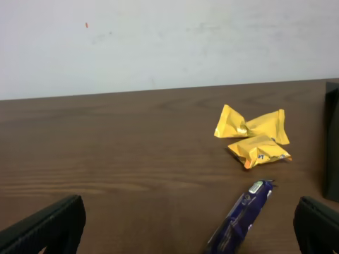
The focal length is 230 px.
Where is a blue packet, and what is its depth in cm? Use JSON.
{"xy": [242, 215], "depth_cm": 23.3}
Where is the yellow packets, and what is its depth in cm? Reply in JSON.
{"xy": [253, 127], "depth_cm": 38.5}
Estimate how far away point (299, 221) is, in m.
0.091
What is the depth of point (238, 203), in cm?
24.5
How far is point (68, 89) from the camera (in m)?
0.606
